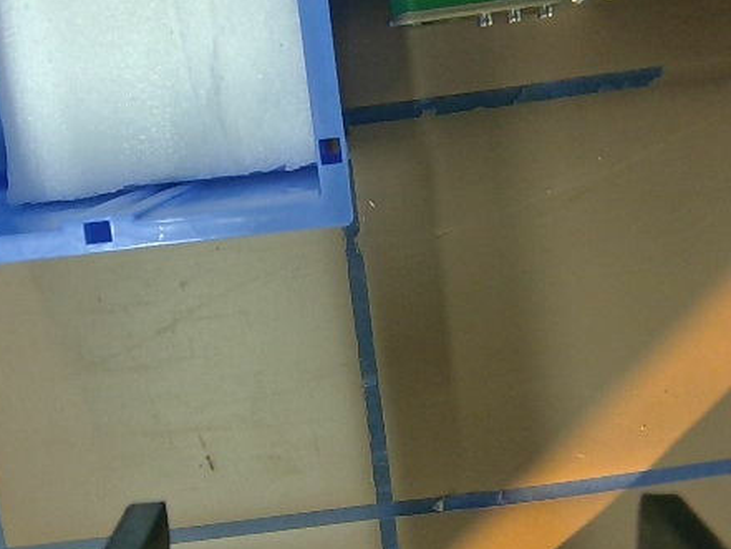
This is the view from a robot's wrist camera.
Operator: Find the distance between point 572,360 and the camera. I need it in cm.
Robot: Roughly 45.6cm.
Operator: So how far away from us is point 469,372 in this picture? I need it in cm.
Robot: I'd say 45.5cm.
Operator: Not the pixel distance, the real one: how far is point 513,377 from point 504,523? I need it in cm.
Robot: About 9.2cm, straight-line.
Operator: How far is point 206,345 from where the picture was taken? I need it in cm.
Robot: Around 44.4cm.
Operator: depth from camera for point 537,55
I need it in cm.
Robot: Approximately 42.1cm.
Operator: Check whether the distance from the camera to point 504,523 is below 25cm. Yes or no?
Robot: no
